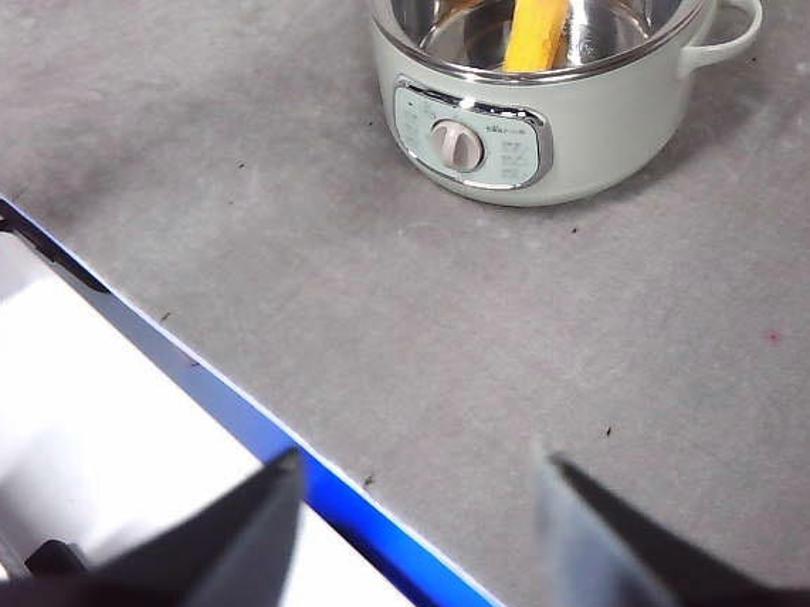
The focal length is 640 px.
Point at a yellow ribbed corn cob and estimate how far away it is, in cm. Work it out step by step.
Pixel: (528, 48)
Edges: (511, 30), (559, 40)
Size in the image = √((559 - 511)² + (40 - 30)²) = 49 px
Physical size ≈ 3.8 cm
Distance from the camera = focal length × physical size / size in the image = 640 × 3.8 / 49 = 49.6 cm
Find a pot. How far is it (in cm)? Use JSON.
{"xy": [535, 138], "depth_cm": 42.1}
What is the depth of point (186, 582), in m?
0.078
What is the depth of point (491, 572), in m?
0.388
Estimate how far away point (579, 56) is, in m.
0.542
